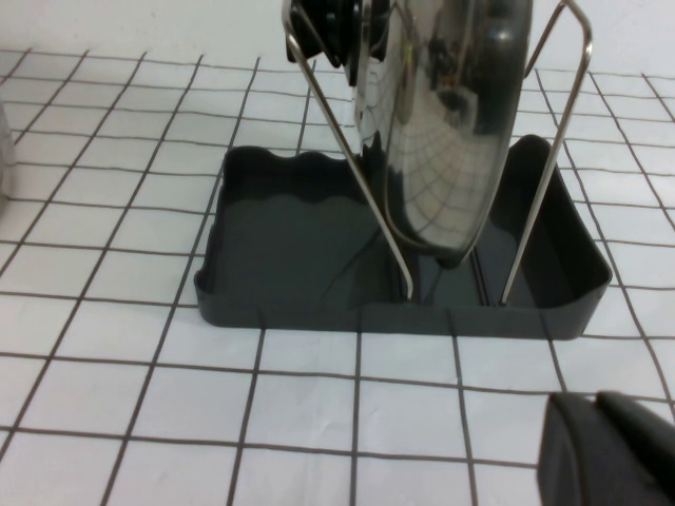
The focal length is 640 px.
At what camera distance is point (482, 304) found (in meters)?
0.355

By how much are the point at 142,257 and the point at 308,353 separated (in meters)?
0.118

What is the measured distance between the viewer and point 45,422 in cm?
28.5

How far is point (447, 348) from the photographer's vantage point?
328 mm

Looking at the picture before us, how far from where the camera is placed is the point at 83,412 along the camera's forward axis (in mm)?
289

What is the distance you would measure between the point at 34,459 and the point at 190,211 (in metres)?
0.177

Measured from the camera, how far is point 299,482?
270mm

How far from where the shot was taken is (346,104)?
0.500m

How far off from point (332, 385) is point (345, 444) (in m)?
0.032

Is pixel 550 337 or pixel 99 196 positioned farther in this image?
pixel 99 196

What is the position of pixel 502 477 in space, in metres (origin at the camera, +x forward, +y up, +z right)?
(0.277, -0.090, 0.072)

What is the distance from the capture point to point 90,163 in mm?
433

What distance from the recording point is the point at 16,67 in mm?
530

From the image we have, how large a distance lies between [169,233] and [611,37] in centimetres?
39.3

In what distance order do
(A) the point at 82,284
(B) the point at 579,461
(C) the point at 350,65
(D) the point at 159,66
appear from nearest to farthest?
(B) the point at 579,461 < (C) the point at 350,65 < (A) the point at 82,284 < (D) the point at 159,66

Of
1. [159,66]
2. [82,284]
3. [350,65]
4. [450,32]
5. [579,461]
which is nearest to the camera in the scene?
[579,461]

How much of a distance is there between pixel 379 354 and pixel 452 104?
0.144 metres

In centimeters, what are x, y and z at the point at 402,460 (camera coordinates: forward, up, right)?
(28.0, -8.4, 2.9)

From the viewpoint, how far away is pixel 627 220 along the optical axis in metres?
0.414

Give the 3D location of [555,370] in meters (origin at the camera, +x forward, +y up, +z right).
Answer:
(0.321, -0.052, 0.110)

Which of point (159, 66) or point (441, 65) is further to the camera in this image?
point (159, 66)

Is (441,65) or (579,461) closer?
(579,461)

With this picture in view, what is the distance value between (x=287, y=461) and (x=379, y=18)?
18.4 cm
